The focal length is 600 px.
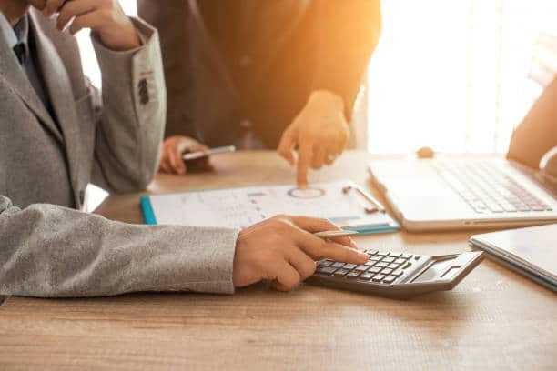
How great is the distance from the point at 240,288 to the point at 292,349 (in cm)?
16

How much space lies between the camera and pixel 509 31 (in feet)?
9.79

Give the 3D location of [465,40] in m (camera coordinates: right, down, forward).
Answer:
(0.93, -0.72, 2.97)

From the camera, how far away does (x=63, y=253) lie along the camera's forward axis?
741mm

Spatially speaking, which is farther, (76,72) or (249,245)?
(76,72)

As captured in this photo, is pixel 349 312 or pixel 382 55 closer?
pixel 349 312

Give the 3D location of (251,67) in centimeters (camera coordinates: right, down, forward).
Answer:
(-8, -37, 188)

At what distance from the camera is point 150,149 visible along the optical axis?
132 centimetres

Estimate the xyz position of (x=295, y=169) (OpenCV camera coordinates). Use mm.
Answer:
(40, -38, 1427)

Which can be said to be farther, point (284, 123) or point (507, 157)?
point (284, 123)

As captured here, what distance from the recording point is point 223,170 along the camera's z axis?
1.45 m

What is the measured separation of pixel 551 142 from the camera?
4.08ft

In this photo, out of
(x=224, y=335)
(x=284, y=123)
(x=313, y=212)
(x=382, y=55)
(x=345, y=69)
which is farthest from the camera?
(x=382, y=55)

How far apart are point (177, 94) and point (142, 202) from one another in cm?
63

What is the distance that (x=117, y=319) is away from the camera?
67 centimetres

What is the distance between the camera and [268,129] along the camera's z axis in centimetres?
195

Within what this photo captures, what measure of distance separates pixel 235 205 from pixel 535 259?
54cm

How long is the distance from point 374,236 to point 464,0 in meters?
2.33

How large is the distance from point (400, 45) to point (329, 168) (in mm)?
1742

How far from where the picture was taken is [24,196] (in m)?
1.03

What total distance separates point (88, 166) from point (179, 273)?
0.64 metres

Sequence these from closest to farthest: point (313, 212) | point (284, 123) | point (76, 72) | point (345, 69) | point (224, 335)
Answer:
point (224, 335), point (313, 212), point (76, 72), point (345, 69), point (284, 123)

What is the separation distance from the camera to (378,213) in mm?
1036
